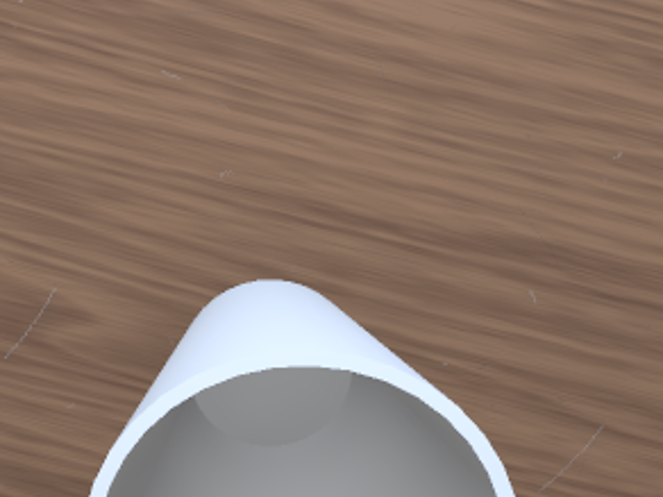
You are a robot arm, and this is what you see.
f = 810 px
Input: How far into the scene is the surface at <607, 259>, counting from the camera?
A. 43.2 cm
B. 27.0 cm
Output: B. 27.0 cm
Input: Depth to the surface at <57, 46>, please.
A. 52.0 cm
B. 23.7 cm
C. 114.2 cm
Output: B. 23.7 cm
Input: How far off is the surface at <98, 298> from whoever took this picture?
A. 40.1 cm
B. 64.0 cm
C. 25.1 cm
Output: C. 25.1 cm
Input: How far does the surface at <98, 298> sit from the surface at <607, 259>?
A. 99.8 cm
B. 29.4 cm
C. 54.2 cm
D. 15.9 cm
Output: D. 15.9 cm
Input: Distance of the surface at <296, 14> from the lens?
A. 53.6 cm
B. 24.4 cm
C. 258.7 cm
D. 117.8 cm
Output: B. 24.4 cm
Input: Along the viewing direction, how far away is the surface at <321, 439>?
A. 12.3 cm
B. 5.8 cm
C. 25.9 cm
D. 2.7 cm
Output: C. 25.9 cm
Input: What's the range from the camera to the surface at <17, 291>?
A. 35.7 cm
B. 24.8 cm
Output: B. 24.8 cm
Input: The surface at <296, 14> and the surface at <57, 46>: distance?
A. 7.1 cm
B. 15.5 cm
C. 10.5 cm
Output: A. 7.1 cm
